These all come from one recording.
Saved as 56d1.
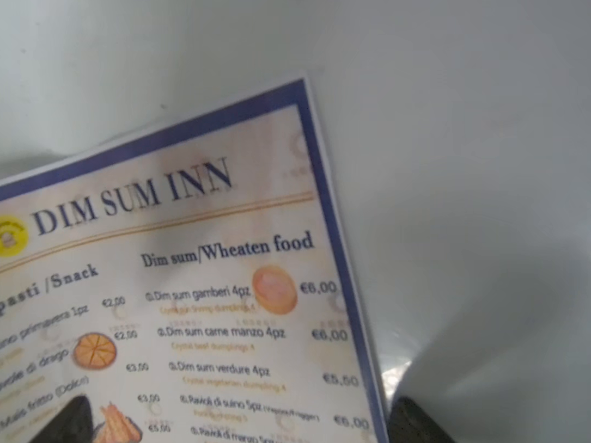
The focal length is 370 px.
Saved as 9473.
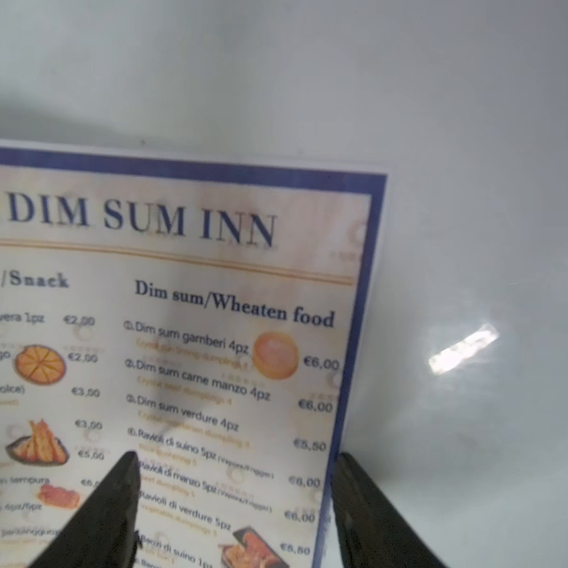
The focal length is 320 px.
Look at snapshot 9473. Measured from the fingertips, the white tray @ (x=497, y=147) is 10 centimeters away.
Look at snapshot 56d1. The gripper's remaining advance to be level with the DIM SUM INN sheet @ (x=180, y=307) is 2 centimeters.
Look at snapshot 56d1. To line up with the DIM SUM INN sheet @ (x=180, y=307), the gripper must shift left.
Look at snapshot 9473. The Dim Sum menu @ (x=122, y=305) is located 6 centimeters from the end effector's fingertips.
